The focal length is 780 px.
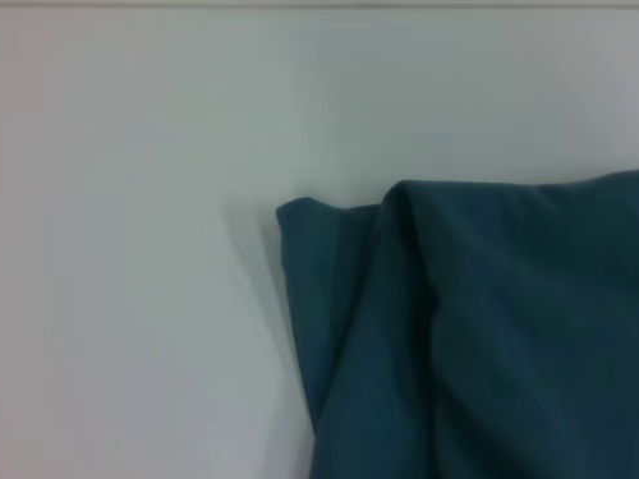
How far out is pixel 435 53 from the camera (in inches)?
12.15

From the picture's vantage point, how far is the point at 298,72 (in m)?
0.286

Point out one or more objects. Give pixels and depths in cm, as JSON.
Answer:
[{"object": "shirt", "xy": [519, 382], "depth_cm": 23.3}]

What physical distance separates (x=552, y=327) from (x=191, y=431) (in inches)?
4.61

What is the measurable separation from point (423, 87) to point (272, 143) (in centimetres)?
6.7

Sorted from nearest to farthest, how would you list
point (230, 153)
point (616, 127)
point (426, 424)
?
point (426, 424) → point (230, 153) → point (616, 127)

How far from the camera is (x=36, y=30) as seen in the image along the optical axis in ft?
0.876

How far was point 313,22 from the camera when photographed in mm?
301

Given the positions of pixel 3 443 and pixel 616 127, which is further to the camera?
pixel 616 127

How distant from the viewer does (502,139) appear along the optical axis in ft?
0.964

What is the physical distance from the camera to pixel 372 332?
9.32 inches

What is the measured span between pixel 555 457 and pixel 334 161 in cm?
11.7

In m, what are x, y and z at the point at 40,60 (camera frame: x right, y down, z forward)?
(-0.094, -0.060, 0.261)

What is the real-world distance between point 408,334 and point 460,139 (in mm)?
85

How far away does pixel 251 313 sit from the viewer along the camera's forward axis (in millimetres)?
233

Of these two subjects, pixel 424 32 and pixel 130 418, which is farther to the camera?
pixel 424 32

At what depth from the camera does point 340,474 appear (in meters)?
0.214

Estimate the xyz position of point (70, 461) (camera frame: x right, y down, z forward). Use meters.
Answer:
(-0.064, 0.058, 0.199)
